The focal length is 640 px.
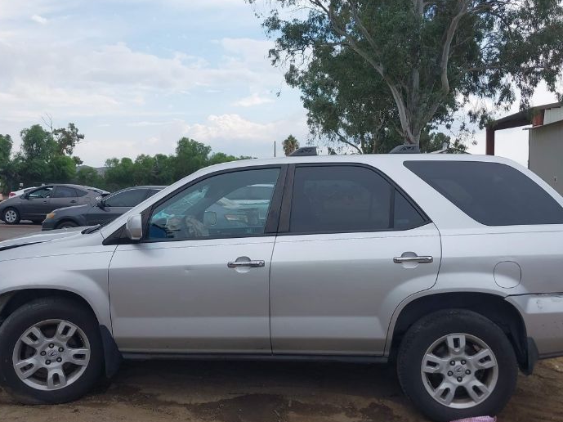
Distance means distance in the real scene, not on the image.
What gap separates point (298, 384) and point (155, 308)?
1389mm

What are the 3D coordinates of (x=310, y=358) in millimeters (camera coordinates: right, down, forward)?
(209, 1048, 4550)

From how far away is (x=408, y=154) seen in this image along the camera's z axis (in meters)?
4.86

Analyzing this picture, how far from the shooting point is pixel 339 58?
76.4 feet

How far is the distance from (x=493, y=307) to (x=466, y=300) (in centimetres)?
21

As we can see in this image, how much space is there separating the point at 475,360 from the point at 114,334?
8.31 ft

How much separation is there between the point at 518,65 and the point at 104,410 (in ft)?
68.2

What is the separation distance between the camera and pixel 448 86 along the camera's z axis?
21534 millimetres

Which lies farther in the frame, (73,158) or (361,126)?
(73,158)

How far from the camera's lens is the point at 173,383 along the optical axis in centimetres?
521

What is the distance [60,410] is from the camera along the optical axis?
457 cm

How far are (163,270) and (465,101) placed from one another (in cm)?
2178

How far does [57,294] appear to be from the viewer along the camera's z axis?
4.74 meters

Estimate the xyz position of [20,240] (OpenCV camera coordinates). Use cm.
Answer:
(-212, 24, 520)

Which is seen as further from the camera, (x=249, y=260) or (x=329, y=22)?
(x=329, y=22)

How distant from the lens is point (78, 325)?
4.61m

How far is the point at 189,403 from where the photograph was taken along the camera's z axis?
477cm

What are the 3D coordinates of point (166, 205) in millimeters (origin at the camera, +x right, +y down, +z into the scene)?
(-860, -40, 4777)

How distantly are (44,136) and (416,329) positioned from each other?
48.7m

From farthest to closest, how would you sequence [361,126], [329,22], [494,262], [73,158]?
[73,158], [361,126], [329,22], [494,262]

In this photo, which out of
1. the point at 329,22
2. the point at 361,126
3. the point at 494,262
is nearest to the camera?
the point at 494,262

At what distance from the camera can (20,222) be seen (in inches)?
892
